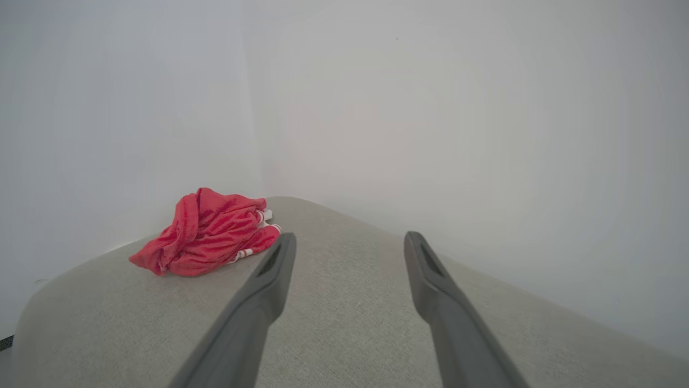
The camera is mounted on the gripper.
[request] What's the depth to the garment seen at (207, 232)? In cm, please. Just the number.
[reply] 37.1
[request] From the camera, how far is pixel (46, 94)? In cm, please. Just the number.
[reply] 59.6
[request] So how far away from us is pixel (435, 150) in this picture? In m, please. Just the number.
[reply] 0.535
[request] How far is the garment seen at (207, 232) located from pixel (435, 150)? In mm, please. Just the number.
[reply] 429
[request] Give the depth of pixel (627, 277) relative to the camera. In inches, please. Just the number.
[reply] 15.5
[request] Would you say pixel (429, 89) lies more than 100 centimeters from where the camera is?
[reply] No
